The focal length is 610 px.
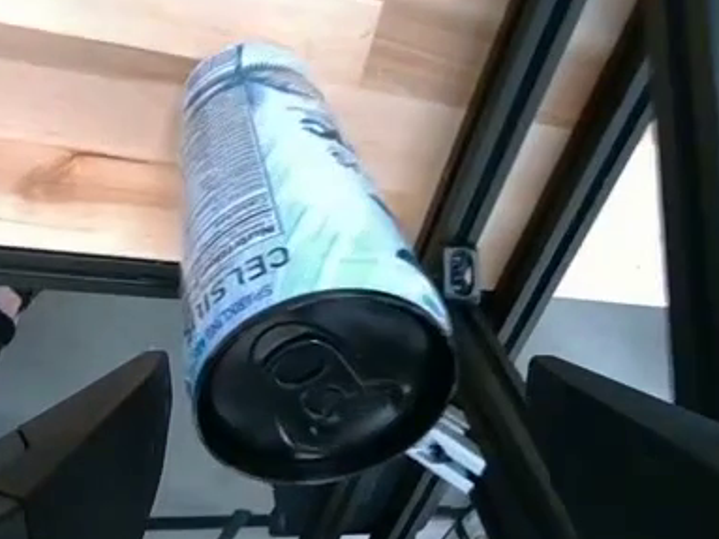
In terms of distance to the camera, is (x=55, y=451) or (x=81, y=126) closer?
(x=55, y=451)

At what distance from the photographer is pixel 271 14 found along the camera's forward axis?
221mm

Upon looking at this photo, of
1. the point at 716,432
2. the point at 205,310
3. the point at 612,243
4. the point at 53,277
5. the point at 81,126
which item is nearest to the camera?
the point at 716,432

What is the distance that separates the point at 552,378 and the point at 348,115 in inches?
6.94

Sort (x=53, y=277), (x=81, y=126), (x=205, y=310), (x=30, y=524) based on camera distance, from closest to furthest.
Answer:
(x=30, y=524) → (x=205, y=310) → (x=81, y=126) → (x=53, y=277)

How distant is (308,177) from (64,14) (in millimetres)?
130

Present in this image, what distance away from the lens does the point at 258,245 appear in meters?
0.118

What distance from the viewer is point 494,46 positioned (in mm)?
250

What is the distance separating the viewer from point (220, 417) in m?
0.117

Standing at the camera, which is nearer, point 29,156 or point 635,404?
point 635,404

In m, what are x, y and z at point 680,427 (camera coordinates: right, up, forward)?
(0.040, -0.020, 0.079)

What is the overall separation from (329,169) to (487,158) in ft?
0.438

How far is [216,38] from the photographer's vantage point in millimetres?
221

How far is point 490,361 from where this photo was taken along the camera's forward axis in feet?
0.836

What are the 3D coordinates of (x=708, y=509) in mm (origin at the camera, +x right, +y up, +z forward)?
(38, -26, 69)

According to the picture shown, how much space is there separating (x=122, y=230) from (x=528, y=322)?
207mm

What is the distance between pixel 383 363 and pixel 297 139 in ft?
0.212

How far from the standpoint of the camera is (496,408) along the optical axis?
23.5 centimetres

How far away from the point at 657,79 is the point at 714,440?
0.410 feet

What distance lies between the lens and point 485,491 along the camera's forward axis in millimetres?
230

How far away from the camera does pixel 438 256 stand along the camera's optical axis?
0.280 metres

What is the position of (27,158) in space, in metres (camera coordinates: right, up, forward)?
(-0.131, 0.044, 0.229)

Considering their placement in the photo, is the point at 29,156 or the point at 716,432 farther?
the point at 29,156
